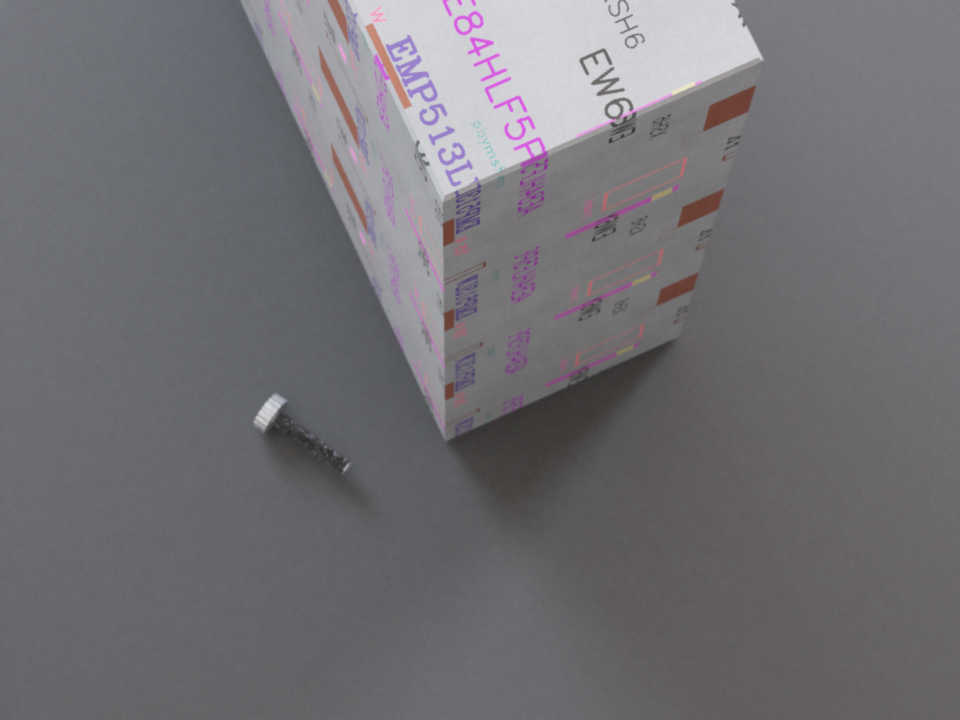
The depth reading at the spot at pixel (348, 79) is 64 cm.
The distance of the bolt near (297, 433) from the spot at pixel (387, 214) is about 12 cm.
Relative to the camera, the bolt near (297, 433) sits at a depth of 79 cm.
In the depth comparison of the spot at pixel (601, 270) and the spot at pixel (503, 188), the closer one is the spot at pixel (503, 188).
